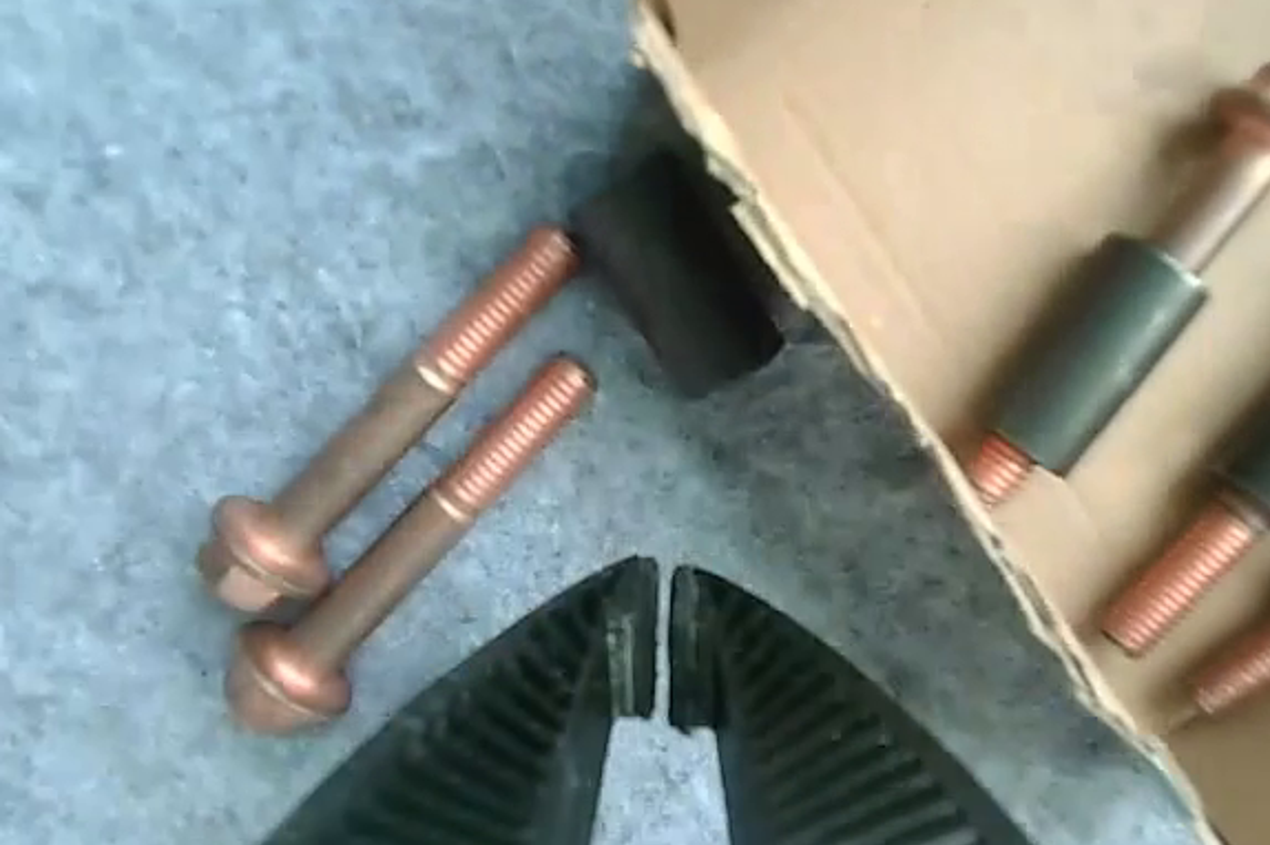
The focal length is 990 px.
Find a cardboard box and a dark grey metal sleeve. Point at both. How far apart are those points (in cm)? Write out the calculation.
Cardboard box: pixel (941, 71), depth ≈ 14.8 cm
Dark grey metal sleeve: pixel (1133, 299), depth ≈ 14.1 cm
Difference in the image plane ≈ 4.3 cm
Depth difference = 14.8 - 14.1 = 0.7 cm
Distance = √(difference in the image plane² + depth difference²) = √(4.3² + 0.7²) = 4.4 cm
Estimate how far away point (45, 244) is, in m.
0.151
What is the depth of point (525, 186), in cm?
15.1
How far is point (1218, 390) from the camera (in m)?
0.160
